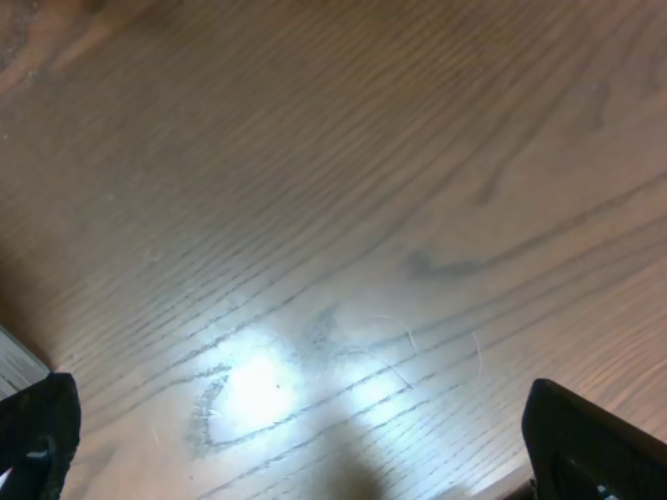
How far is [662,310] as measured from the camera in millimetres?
297

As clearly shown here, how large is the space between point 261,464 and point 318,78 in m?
0.23

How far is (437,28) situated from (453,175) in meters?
0.07

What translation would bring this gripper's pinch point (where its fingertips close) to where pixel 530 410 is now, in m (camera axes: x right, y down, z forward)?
(0.048, -0.001, 0.003)

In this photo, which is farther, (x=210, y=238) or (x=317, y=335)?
(x=317, y=335)

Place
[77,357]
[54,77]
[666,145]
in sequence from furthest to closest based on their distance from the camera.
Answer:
[666,145], [77,357], [54,77]

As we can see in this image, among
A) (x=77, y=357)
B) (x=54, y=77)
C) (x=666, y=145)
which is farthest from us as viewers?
(x=666, y=145)

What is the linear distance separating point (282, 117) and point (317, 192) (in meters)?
0.04

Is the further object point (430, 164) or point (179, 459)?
point (179, 459)

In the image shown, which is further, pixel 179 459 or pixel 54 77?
pixel 179 459

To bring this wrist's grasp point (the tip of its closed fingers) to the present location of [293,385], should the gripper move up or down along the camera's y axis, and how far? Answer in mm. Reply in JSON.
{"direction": "down", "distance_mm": 47}

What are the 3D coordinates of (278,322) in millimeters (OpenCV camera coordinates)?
(-32, 42, 257)

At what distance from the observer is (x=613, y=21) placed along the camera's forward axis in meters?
0.24

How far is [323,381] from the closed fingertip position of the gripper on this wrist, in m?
0.18

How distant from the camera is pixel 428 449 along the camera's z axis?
0.30m

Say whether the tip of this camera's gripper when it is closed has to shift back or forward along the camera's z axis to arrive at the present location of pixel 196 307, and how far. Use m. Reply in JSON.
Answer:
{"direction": "forward", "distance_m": 0.152}

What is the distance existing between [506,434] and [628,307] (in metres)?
0.11

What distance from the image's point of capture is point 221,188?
23.1 cm

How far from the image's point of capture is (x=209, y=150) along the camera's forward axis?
8.87 inches

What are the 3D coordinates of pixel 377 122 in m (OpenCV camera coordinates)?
(0.022, -0.066, 0.236)

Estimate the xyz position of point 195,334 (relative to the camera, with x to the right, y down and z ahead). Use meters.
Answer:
(-0.079, 0.048, 0.251)

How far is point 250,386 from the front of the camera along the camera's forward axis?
10.46 inches

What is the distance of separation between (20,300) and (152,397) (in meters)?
0.09

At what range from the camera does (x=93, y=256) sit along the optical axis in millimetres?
230

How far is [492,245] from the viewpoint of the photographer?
0.872 feet

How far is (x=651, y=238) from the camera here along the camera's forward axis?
28.1cm

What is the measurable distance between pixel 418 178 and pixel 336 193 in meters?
0.04
